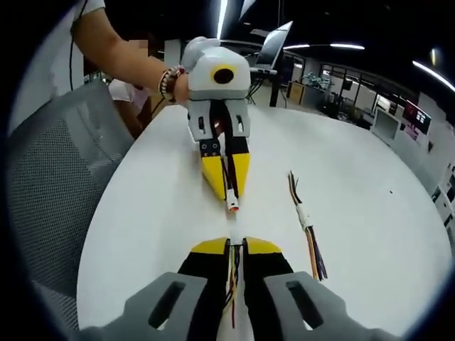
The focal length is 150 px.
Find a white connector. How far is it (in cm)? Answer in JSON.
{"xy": [231, 200], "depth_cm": 15.9}
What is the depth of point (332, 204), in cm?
18.7
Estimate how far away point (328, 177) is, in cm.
23.5
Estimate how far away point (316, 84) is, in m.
3.98
